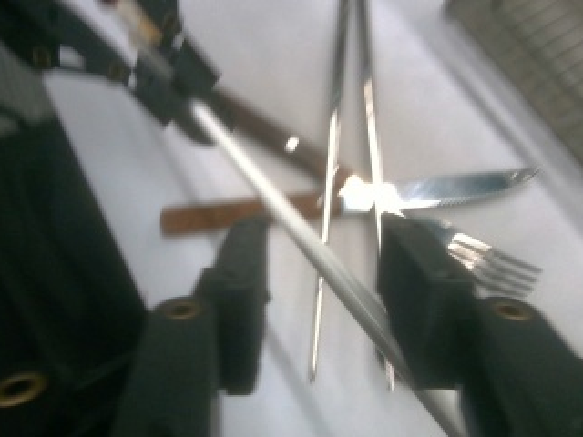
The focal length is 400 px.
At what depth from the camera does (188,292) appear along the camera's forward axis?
0.212 meters

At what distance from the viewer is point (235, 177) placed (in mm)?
229

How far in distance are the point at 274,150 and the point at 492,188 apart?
0.401ft

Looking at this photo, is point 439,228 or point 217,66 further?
point 217,66

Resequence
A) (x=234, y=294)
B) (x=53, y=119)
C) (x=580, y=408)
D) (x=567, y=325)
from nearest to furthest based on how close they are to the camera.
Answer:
1. (x=580, y=408)
2. (x=234, y=294)
3. (x=567, y=325)
4. (x=53, y=119)

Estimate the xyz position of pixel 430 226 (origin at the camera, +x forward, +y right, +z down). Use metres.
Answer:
(0.215, 0.076, 0.004)

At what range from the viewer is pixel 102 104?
24.5 centimetres

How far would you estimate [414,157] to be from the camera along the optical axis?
22.8cm

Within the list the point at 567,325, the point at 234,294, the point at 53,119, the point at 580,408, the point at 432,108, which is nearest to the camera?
the point at 580,408

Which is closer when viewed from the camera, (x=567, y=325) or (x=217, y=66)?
(x=567, y=325)

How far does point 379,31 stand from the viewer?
0.826 ft

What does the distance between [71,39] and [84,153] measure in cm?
12.2

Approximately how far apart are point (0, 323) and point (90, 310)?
53 mm

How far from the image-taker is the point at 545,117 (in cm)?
22.4

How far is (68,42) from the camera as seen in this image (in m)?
0.128

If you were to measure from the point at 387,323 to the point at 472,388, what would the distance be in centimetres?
3.0

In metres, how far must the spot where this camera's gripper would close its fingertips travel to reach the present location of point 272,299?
0.105

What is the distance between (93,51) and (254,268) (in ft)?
0.344

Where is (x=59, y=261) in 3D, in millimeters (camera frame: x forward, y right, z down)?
(283, -167, 31)

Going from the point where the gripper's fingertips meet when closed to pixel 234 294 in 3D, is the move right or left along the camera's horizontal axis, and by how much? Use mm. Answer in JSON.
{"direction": "left", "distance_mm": 19}

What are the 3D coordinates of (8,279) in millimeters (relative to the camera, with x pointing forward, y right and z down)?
(270, -195, 42)

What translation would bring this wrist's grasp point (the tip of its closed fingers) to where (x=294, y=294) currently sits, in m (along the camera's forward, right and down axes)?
(0.098, -0.007, 0.033)

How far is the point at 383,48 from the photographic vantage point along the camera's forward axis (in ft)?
0.815

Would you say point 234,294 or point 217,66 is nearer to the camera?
point 234,294

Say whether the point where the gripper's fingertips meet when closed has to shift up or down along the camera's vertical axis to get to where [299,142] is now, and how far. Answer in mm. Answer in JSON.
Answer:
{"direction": "up", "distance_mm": 49}

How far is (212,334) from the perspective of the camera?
0.207 feet

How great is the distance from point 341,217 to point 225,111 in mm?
89
